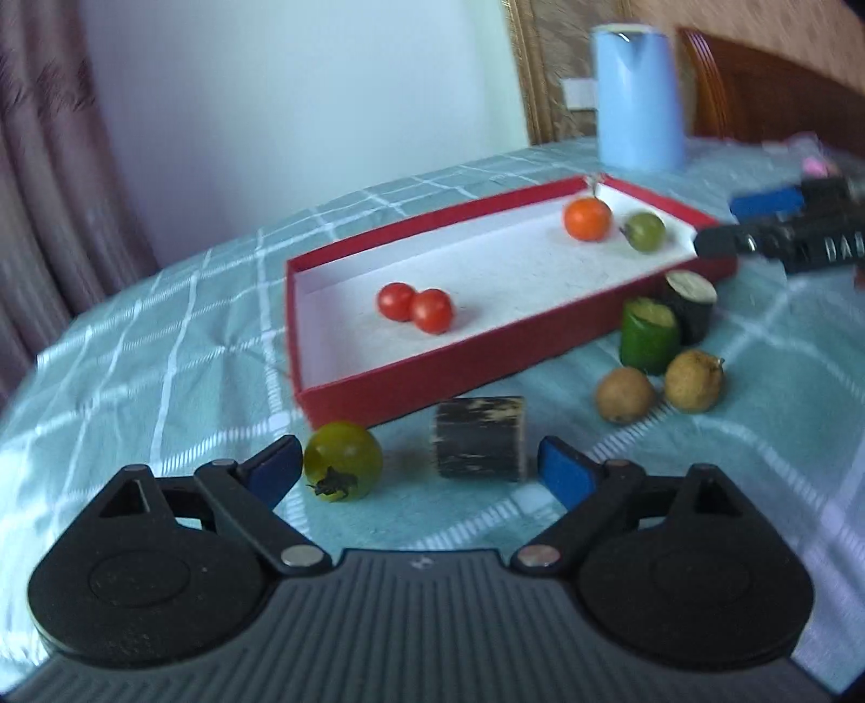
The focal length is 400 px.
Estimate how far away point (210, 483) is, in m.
0.083
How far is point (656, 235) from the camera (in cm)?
26.6
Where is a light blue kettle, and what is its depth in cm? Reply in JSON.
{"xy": [641, 127], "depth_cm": 46.1}
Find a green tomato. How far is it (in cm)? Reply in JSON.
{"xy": [644, 230], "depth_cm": 26.6}
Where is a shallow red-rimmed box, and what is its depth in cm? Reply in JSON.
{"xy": [533, 293], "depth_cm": 26.1}
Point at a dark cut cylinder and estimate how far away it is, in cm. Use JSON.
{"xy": [479, 435], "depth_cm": 14.1}
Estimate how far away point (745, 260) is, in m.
0.248
